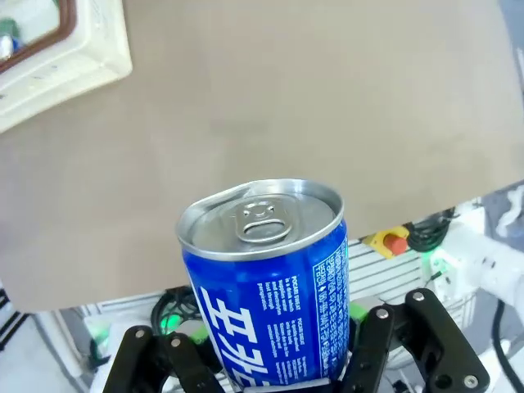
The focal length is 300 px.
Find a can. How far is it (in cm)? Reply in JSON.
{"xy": [264, 241], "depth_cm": 8.4}
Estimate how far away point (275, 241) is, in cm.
8.4
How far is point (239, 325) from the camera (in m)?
0.089
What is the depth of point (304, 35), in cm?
40.4
